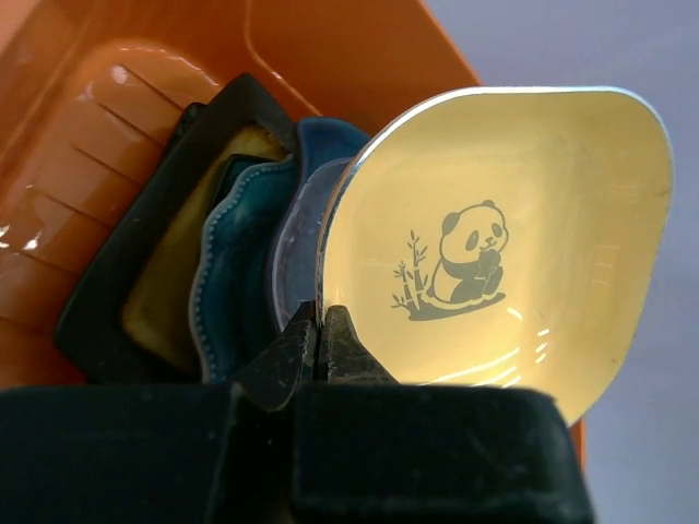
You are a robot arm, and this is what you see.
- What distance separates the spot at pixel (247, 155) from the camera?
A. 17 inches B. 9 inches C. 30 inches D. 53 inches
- B.
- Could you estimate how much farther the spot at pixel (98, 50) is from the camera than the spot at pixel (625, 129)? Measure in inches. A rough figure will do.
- 4 inches
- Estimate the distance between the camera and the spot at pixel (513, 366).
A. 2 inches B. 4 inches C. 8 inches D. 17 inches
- C.
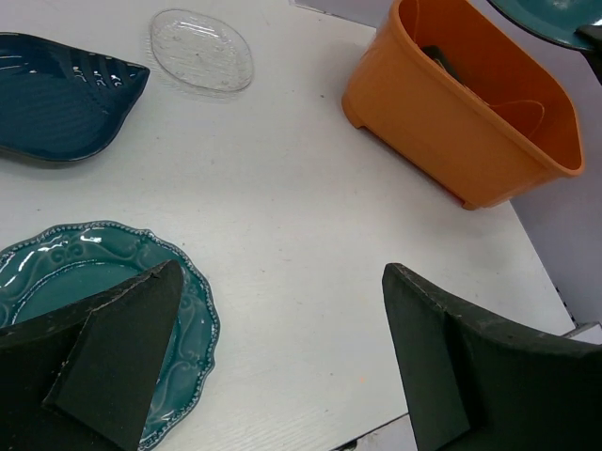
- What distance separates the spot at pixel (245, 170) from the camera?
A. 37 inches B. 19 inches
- B.
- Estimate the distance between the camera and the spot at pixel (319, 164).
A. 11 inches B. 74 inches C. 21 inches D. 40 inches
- C.
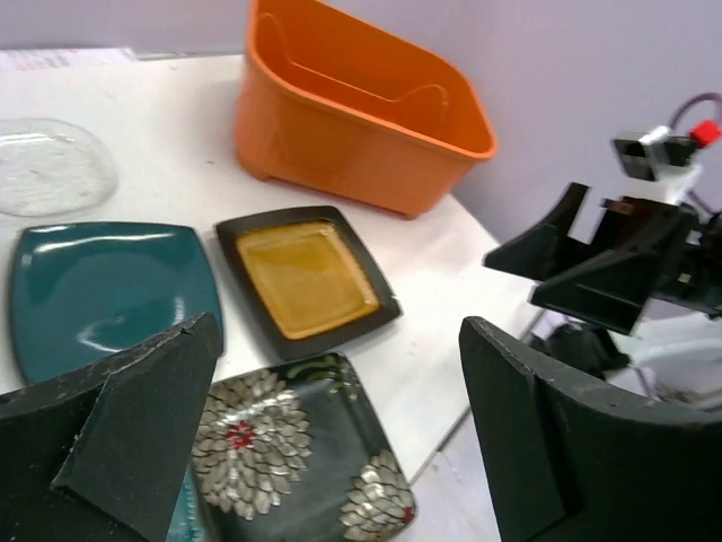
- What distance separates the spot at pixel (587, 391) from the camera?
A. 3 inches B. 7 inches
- A.
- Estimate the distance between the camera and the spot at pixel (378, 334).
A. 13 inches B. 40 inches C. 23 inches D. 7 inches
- C.
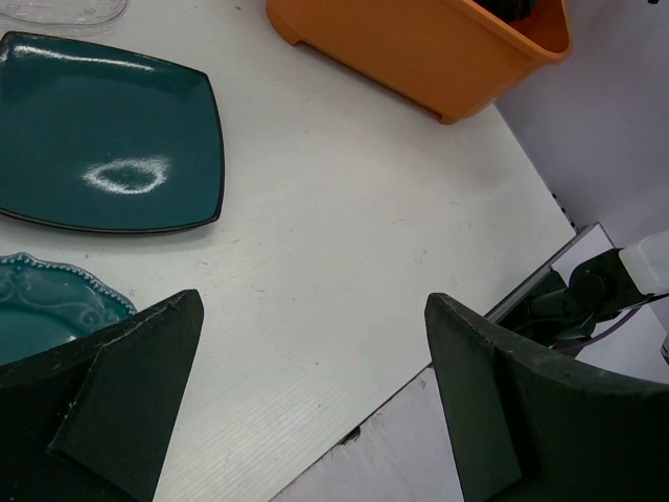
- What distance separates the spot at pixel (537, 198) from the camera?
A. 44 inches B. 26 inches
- B.
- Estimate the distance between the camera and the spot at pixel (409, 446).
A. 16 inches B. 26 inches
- A.
